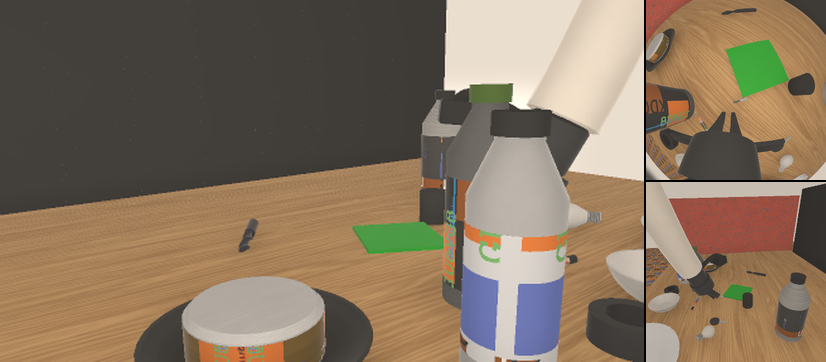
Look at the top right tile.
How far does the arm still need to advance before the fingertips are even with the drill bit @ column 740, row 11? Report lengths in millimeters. Ignoring sideways offset, the drill bit @ column 740, row 11 is ahead of the fingertips along the gripper's pointing direction by 104mm.
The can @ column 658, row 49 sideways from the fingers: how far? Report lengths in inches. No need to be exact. Seen from the wrist camera, the can @ column 658, row 49 is offset from the fingertips by 7in to the left.
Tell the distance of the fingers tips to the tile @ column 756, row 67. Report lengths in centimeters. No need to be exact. Measured from the fingertips, the tile @ column 756, row 67 is 9cm away.
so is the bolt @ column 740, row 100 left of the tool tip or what No.
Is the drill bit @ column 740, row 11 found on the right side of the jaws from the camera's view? Yes.
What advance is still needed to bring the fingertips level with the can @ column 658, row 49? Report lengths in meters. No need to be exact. Ignoring sideways offset, the can @ column 658, row 49 is ahead of the fingertips along the gripper's pointing direction by 0.04m.
